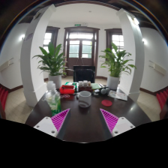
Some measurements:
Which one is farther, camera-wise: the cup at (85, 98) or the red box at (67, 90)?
The red box, by depth.

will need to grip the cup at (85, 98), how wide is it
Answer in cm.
It's about 8.9cm across.

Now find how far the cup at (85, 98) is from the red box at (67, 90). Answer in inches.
9.2in

